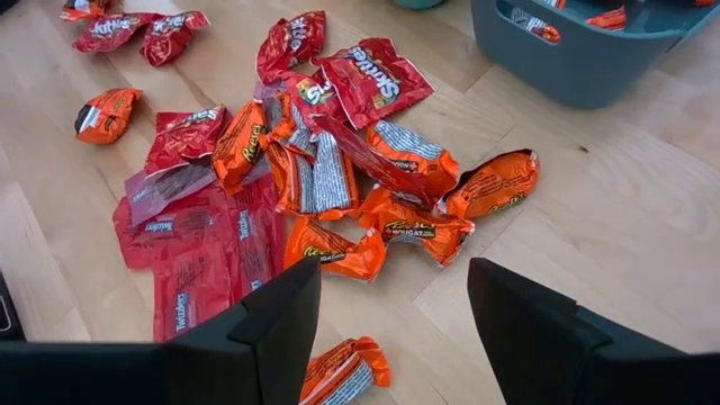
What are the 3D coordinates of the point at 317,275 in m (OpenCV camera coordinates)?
(-0.011, 0.018, 0.095)

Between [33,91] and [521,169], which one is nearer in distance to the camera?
[521,169]

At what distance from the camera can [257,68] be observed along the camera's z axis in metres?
0.322

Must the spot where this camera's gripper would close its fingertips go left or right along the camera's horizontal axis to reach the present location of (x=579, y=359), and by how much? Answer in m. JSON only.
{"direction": "right", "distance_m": 0.026}

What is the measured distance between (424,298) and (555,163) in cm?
12.5

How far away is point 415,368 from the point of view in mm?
213

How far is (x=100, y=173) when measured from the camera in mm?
330

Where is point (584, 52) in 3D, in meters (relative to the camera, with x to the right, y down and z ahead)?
(0.123, -0.084, 0.200)

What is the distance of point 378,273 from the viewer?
24.0 cm

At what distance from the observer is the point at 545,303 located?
0.074m

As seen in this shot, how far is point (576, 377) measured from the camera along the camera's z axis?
0.200 ft

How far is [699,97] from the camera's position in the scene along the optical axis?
23.8 centimetres

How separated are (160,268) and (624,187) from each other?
0.323 meters

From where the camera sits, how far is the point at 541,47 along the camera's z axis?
223mm

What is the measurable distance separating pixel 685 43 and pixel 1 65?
686 millimetres

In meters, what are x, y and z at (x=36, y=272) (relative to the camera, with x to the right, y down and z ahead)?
(-0.273, 0.058, 0.303)

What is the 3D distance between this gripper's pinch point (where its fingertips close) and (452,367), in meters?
0.132

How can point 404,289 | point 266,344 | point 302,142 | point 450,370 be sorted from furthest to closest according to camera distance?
point 302,142 > point 404,289 > point 450,370 > point 266,344

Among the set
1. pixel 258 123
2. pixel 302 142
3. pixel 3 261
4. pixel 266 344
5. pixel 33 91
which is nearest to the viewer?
pixel 266 344

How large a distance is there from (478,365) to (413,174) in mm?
115

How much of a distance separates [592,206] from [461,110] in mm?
110

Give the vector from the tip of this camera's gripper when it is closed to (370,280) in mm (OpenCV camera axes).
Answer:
(-5, 27, 108)

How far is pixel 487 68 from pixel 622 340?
263 millimetres

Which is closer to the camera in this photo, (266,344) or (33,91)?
(266,344)

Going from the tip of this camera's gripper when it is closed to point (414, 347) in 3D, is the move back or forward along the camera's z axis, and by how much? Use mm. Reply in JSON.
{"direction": "forward", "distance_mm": 109}

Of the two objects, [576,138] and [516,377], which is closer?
[516,377]

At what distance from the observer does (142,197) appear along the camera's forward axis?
0.299 m
